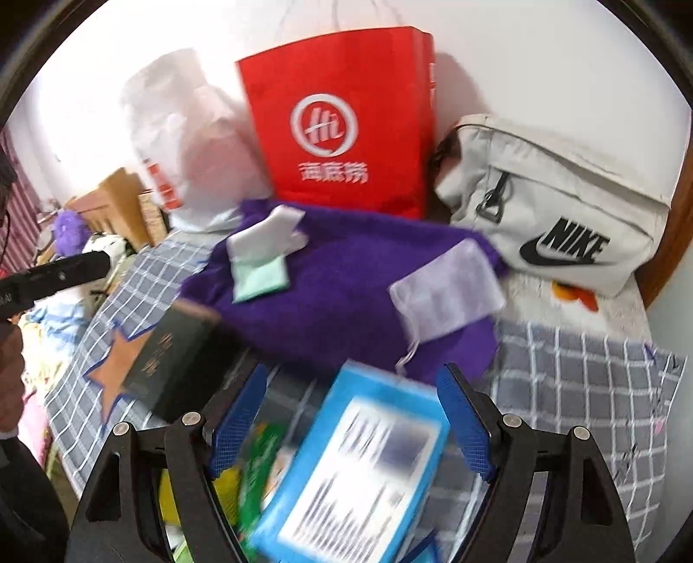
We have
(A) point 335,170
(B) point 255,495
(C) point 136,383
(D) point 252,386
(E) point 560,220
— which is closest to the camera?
(D) point 252,386

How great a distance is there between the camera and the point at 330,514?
0.123 metres

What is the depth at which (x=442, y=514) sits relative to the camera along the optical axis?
0.150 meters

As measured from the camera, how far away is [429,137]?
28.8 centimetres

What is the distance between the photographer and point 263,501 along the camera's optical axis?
0.475ft

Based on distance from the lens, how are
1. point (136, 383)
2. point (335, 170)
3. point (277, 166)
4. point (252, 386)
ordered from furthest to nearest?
point (277, 166)
point (335, 170)
point (136, 383)
point (252, 386)

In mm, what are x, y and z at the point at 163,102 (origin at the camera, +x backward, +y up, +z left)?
(-219, 260, 255)

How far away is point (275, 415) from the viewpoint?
223mm

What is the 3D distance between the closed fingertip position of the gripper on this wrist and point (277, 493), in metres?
0.106

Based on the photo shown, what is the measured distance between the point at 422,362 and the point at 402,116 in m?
0.252

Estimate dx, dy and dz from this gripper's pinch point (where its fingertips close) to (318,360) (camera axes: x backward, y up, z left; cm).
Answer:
(-9.0, -1.9, 2.9)

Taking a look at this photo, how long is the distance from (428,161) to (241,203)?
0.285 m

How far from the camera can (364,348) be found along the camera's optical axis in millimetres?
254

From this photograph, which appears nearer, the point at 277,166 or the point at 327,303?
the point at 327,303

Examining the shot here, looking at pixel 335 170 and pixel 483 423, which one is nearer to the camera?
pixel 483 423

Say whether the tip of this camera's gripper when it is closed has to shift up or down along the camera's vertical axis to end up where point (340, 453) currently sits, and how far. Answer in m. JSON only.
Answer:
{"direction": "down", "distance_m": 0.065}

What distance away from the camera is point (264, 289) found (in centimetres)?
30.4

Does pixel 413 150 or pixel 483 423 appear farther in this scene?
pixel 413 150

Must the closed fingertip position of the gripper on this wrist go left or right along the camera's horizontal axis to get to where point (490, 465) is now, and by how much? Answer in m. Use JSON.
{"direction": "right", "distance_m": 0.038}

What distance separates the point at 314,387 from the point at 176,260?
344 millimetres

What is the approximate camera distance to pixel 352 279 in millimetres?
312

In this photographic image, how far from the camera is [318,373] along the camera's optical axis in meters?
0.229

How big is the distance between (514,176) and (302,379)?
309mm

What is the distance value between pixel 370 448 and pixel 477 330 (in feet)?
0.454

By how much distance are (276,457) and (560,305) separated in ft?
1.135

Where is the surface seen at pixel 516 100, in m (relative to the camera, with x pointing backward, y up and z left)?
(-0.242, 0.270, -0.228)

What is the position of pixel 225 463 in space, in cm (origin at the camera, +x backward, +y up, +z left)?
(-6.3, -5.1, 3.9)
